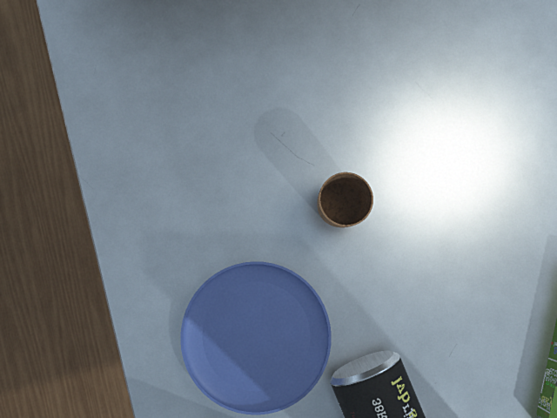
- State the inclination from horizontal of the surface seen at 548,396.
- ~89 deg.
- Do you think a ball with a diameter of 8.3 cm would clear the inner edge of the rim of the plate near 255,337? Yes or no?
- Yes.
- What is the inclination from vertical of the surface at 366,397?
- ~73 deg.
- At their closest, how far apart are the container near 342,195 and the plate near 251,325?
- ~5.6 cm.
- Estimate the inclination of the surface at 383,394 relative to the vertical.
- ~83 deg.
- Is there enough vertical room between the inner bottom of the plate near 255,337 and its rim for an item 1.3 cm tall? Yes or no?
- No.
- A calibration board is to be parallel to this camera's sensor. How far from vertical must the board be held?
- ~85 deg.
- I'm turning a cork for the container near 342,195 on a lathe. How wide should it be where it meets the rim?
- ~4.5 cm.
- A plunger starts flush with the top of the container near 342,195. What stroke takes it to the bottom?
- ~5.0 cm.
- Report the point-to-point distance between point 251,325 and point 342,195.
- ~15.1 cm.
